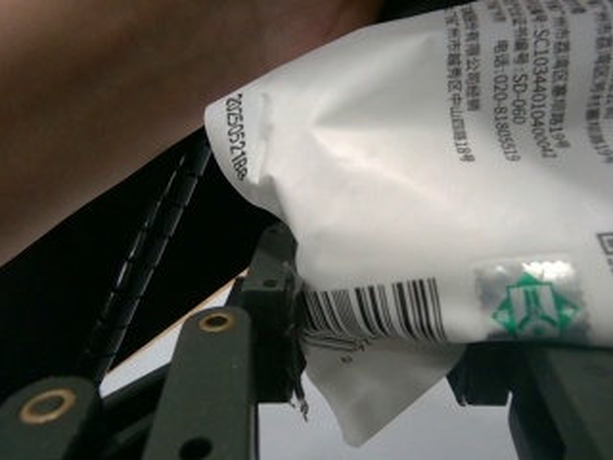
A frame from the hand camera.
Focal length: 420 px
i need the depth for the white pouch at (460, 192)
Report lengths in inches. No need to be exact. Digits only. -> 3
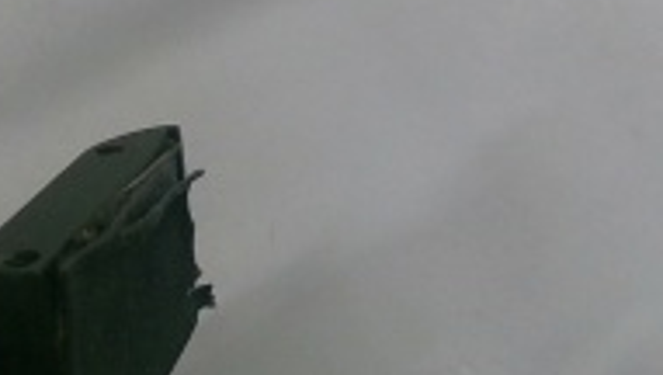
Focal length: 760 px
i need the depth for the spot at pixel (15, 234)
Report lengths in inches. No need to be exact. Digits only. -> 3
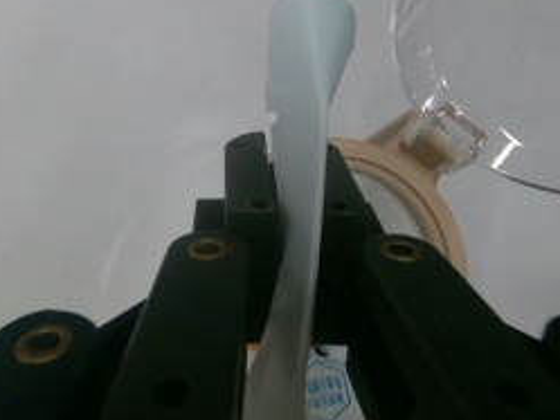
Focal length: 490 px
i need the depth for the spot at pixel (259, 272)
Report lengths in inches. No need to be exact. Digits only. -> 3
